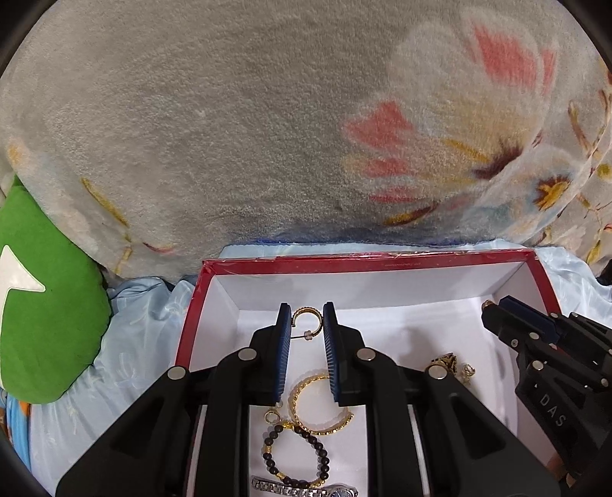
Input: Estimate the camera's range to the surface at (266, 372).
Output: 75 mm
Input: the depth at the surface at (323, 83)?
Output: 110 mm
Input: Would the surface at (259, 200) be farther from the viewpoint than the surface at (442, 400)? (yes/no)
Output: yes
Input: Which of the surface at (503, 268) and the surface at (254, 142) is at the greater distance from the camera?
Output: the surface at (503, 268)
